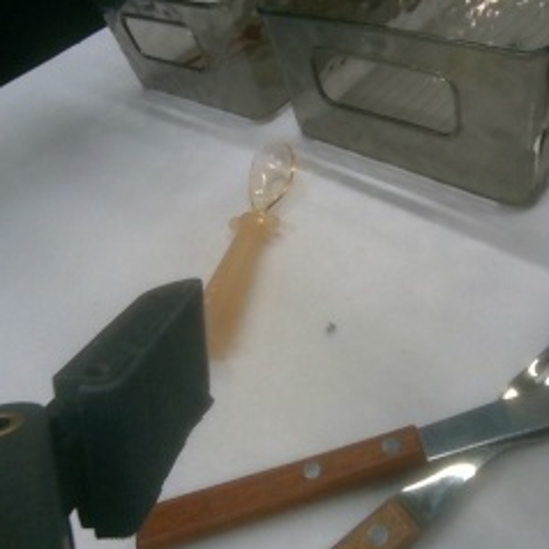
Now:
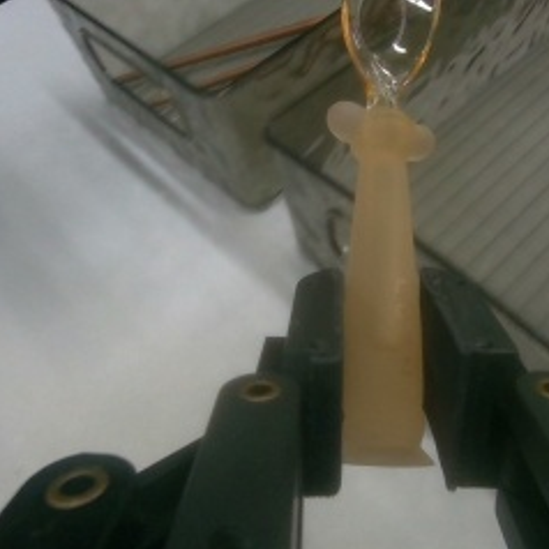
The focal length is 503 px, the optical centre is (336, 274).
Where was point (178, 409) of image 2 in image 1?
[218, 243]
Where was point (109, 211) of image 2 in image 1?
[151, 147]
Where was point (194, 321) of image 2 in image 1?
[225, 193]
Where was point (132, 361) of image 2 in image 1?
[179, 224]
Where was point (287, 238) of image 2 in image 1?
[292, 132]
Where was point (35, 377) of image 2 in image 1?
[104, 249]
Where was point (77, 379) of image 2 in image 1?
[137, 243]
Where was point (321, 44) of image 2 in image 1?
out of view
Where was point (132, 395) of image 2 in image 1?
[181, 243]
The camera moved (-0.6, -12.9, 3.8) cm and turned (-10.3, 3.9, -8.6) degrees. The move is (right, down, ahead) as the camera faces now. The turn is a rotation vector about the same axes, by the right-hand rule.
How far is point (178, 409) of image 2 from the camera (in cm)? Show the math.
In image 1: (218, 243)
Lens distortion: small
Corrected for the turn = (218, 243) rotated by (10.3, -3.9, 8.6) degrees = (190, 128)
Shift in y = 128 - 409 = -281 px
Pixels from centre = 128 - 274 = -146 px
Depth = (focal length * move down - pixels from centre * move ahead) / shift = (503 * (-12.9) - (-146) * 3.8) / (-281) = (-6488.7 - (-554.8)) / (-281) = -5933.9 / (-281) = 21.1 cm
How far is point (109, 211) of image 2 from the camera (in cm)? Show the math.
In image 1: (151, 147)
Lens distortion: small
Corrected for the turn = (151, 147) rotated by (10.3, -3.9, 8.6) degrees = (127, 8)
Shift in y = 8 - 211 = -203 px
Pixels from centre = 8 - 274 = -266 px
Depth = (focal length * move down - pixels from centre * move ahead) / shift = (503 * (-12.9) - (-266) * 3.8) / (-203) = (-6488.7 - (-1010.8)) / (-203) = -5477.9 / (-203) = 27.0 cm
